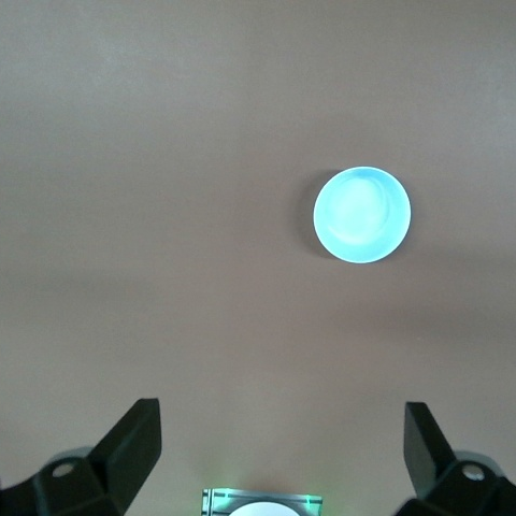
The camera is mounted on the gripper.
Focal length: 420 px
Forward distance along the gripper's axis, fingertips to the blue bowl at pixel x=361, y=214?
Roughly 399 mm
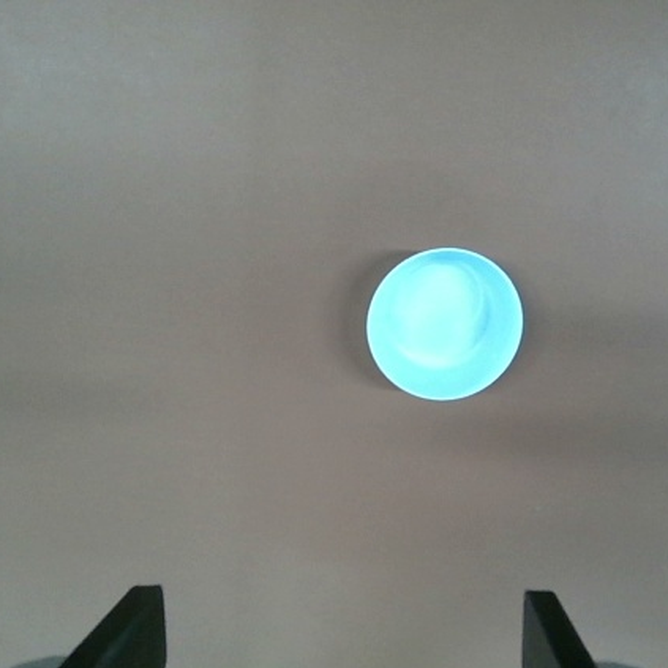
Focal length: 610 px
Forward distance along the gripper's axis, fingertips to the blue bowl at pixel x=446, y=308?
Roughly 354 mm
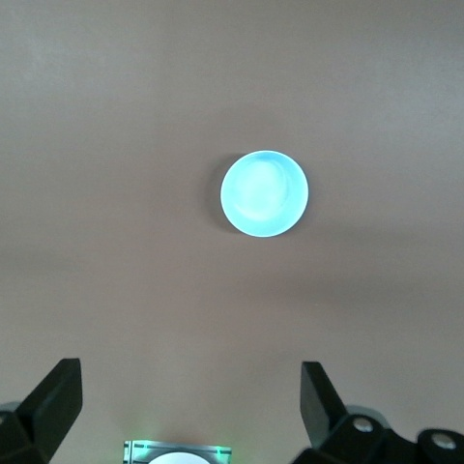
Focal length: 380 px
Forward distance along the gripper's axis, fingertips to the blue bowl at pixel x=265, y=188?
Roughly 401 mm
